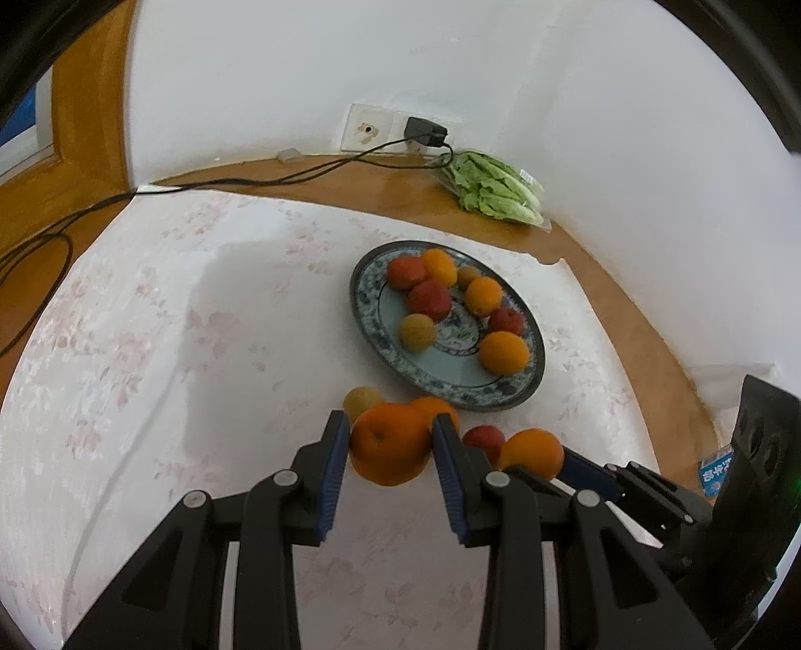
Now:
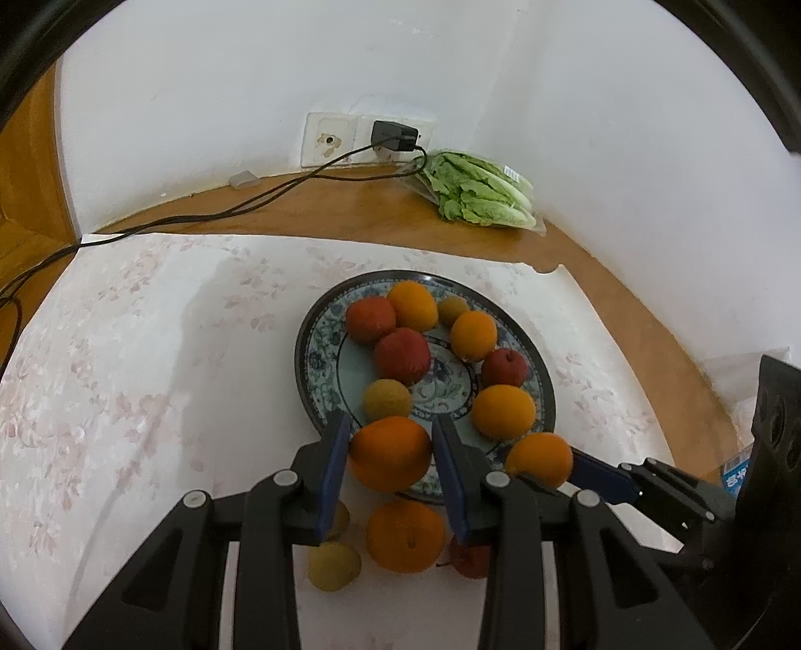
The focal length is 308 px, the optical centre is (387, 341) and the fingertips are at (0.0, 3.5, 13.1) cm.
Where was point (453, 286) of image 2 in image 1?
[470, 259]
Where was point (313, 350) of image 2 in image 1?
[361, 290]
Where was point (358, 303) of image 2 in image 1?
[398, 259]
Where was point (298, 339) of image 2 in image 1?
[351, 280]
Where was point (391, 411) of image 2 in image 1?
[421, 336]
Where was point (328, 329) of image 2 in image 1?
[372, 277]
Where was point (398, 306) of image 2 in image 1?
[428, 266]
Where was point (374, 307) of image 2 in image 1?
[410, 263]
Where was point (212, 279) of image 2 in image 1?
[272, 231]
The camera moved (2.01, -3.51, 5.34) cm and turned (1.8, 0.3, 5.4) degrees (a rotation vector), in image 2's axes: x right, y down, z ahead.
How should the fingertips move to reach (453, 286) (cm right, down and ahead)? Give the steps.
Same point in image 1: (470, 259)
Lens distortion: too large to triangulate
Depth ≈ 24.6 cm
Right of the camera ≈ 5.5 cm
Down from the camera ≈ -4.5 cm
Offset = (right, down, depth) - fingertips = (5.5, -4.5, 24.6) - (0.0, 3.5, 13.1) = (5.5, -8.0, 11.5) cm
If I closed now, would that point be between the fingertips? no
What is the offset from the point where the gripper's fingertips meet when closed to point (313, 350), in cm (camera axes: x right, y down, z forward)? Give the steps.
Same point in image 1: (361, 290)
Lens distortion: small
Without the rotation = (361, 290) rotated by (-1.8, -0.3, -5.4) degrees = (355, 303)
Shift in y = 303 - 350 = -47 px
Pixels from centre = 303 - 341 = -38 px
Depth = (focal length × move down - pixels from centre × move ahead) / shift = (308 × (-3.51) - (-38) × 5.34) / (-47) = (-1081.08 - (-202.92)) / (-47) = -878.16 / (-47) = 18.7 cm
Right of the camera = (x - centre x) × depth / focal length = (313 - 387) × 18.7 / 308 = -4.5 cm
Down from the camera = (y - centre y) × depth / focal length = (350 - 341) × 18.7 / 308 = 0.5 cm
Offset = (right, down, depth) - fingertips = (-4.5, 0.5, 18.7) - (0.0, 3.5, 13.1) = (-4.5, -3.0, 5.6) cm
If I closed now, would that point be between the fingertips? no
